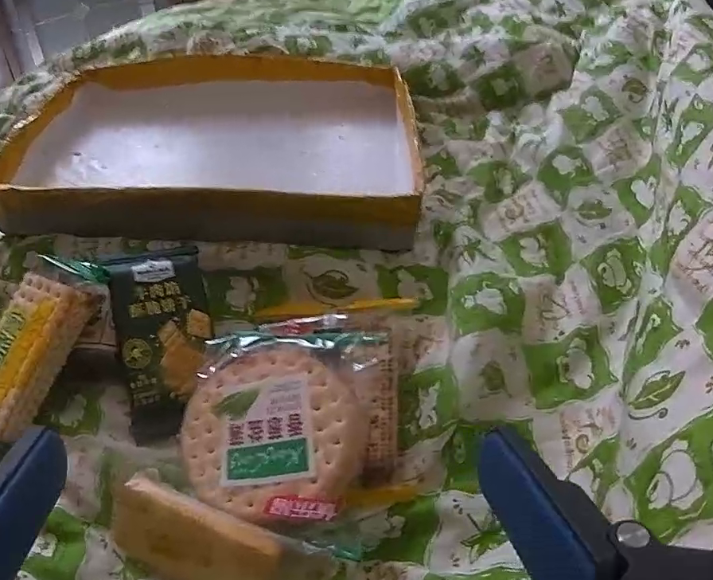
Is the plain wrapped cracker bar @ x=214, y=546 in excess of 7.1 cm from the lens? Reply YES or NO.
YES
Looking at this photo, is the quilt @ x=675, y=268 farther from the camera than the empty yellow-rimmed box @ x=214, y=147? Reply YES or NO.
NO
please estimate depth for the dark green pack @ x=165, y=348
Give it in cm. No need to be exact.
21 cm
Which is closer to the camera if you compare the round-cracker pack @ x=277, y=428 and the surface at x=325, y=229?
the round-cracker pack @ x=277, y=428
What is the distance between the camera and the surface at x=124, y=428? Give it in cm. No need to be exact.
20 cm
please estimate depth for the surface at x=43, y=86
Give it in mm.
369 mm
